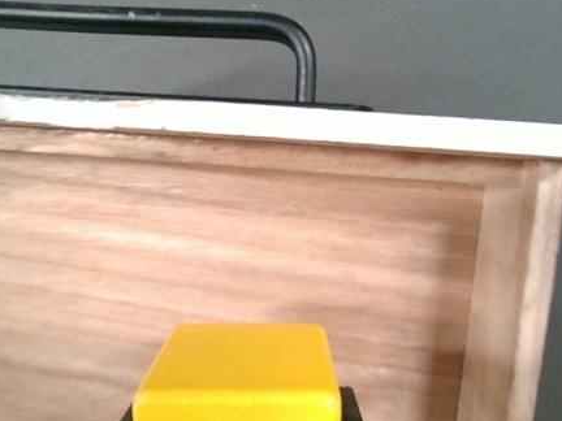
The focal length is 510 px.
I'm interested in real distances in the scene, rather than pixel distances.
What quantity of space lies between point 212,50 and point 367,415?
0.228m

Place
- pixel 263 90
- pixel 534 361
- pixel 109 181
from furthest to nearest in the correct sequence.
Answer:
pixel 263 90 > pixel 109 181 > pixel 534 361

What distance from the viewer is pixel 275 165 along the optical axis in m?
0.184

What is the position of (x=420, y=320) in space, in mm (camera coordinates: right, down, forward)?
(61, 48, 220)

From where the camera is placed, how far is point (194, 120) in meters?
0.146

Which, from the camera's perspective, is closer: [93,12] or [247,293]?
[93,12]

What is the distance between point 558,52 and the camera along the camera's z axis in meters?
0.307

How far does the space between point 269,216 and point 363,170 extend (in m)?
0.047

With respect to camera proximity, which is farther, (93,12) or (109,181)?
(109,181)

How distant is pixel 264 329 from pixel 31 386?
0.145m

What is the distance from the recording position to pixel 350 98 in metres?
0.316

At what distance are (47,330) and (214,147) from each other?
125 mm

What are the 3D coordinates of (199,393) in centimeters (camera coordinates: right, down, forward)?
(-1.9, 4.2, 11.4)

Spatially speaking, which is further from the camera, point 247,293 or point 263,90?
point 263,90

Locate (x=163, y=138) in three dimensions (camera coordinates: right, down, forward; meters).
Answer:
(-0.041, -0.025, 0.178)

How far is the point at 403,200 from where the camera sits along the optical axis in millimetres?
215

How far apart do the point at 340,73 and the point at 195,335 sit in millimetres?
213

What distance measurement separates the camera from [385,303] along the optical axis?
21.9cm

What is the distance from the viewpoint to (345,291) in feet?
0.720

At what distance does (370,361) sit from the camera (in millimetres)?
222

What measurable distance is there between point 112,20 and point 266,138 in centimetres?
7.8

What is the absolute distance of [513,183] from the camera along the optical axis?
184mm

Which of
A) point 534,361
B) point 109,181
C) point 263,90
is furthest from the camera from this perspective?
point 263,90
